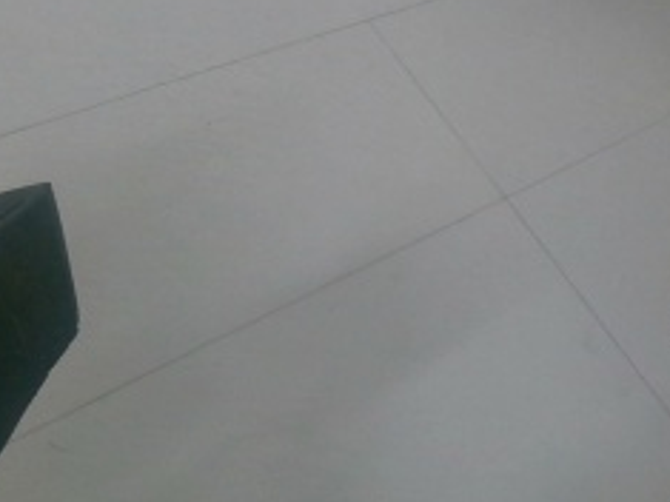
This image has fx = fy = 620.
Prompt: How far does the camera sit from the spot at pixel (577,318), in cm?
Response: 20.3 cm

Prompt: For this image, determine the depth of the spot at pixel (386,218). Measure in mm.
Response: 208 mm

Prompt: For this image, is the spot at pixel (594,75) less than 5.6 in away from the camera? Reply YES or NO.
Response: NO

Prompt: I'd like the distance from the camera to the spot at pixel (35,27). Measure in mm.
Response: 222 mm

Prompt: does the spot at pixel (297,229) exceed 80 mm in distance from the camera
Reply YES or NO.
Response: YES

